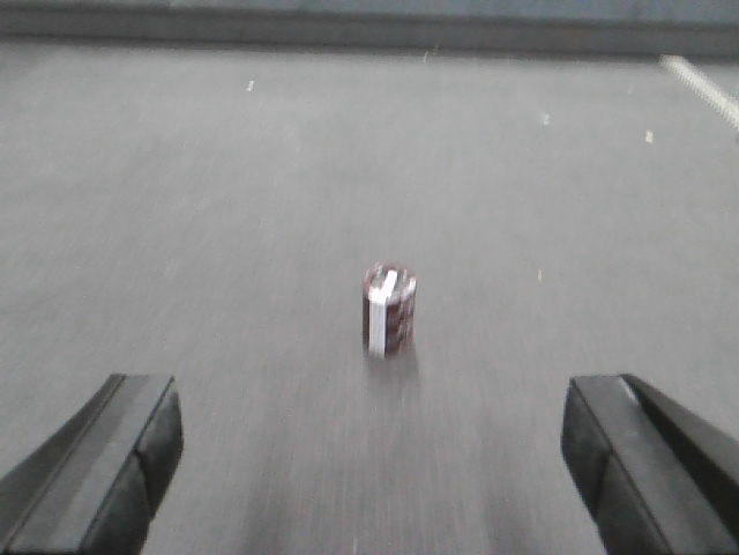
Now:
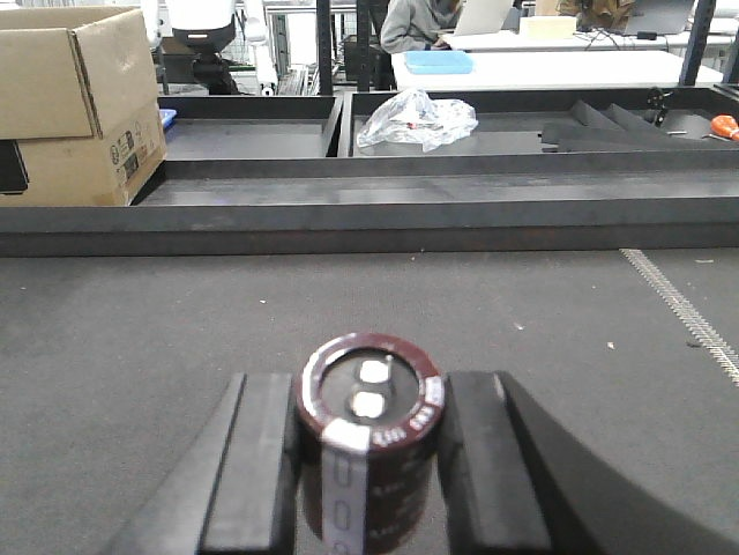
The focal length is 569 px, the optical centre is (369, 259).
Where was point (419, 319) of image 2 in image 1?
[432, 109]
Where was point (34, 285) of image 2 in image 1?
out of view
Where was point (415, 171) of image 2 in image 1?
out of view
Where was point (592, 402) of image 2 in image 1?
[628, 186]
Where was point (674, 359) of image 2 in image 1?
[721, 151]
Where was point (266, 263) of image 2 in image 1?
[256, 53]
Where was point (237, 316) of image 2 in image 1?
[222, 98]
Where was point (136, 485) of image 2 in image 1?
[105, 239]
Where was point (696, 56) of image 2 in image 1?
out of view
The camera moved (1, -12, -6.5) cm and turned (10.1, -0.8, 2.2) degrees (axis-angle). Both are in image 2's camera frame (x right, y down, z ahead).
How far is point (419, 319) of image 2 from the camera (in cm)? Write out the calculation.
Match in image 1: (432, 109)
Lens distortion: small
Without the rotation = (432, 109) rotated by (-10.1, 0.8, -2.2) degrees = (434, 210)
Parallax in y = 210 - 319 = -109 px
Pixels from centre = 210 - 259 = -49 px
Depth = (focal length × move down - pixels from centre × move ahead) / parallax = (569 × (-12) - (-49) × (-6.5)) / (-109) = (-6828 - 318.5) / (-109) = -7146.5 / (-109) = 65.6 cm
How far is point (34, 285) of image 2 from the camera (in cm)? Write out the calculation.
Match in image 1: out of view, so can't triangulate
Depth by eye ≈ 73.4 cm
